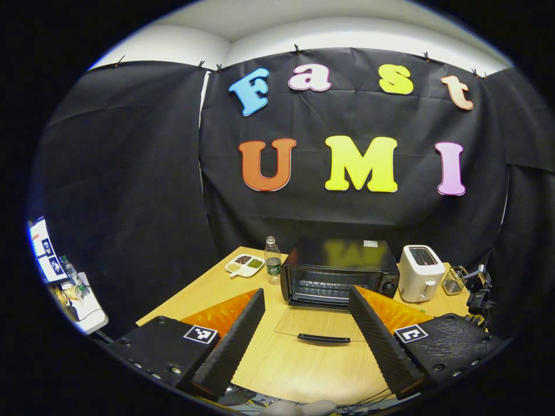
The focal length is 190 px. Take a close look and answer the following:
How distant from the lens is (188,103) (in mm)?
798

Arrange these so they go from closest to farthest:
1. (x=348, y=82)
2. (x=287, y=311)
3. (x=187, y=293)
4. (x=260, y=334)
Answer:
(x=260, y=334)
(x=287, y=311)
(x=187, y=293)
(x=348, y=82)

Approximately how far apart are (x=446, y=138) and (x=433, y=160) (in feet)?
0.51

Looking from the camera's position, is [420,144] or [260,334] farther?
[420,144]

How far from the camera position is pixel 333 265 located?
0.45 m

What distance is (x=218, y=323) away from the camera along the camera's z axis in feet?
0.28

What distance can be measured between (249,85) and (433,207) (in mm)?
1202

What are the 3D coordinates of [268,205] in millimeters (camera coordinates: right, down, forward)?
(-47, -12, 940)

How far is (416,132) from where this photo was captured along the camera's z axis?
0.62 m

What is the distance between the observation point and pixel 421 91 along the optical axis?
0.53m

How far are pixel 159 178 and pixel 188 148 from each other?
243 millimetres

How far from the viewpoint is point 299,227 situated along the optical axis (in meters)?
0.89

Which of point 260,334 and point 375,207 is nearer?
point 260,334

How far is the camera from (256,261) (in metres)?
0.79

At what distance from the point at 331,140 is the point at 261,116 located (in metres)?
0.40

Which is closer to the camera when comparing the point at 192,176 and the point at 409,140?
the point at 409,140

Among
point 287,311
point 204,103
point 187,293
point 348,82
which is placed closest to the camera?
point 287,311

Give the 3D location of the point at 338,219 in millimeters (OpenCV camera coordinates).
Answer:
(279, 59, 813)

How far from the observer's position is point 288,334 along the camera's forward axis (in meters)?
0.40

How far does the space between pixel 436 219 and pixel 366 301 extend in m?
0.84

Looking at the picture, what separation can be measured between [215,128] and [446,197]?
1.26m

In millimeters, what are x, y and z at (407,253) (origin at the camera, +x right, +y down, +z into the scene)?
(421, 173, 477)

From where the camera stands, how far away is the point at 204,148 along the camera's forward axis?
0.94 metres
